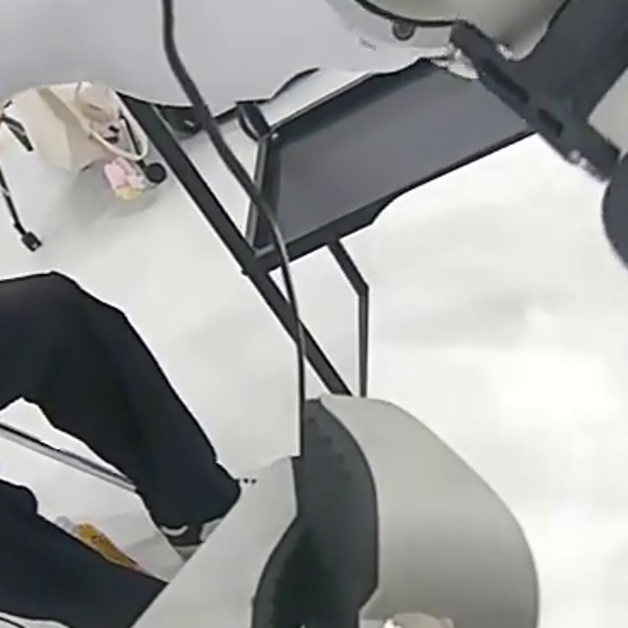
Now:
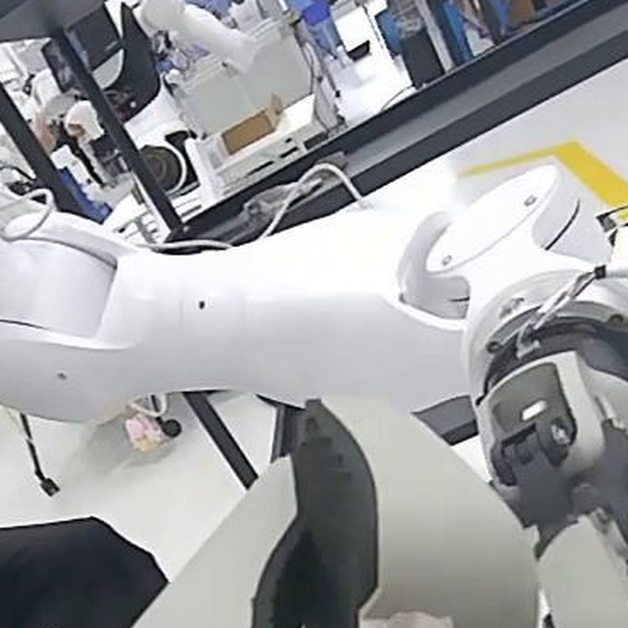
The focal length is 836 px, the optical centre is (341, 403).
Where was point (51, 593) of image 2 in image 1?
[17, 356]
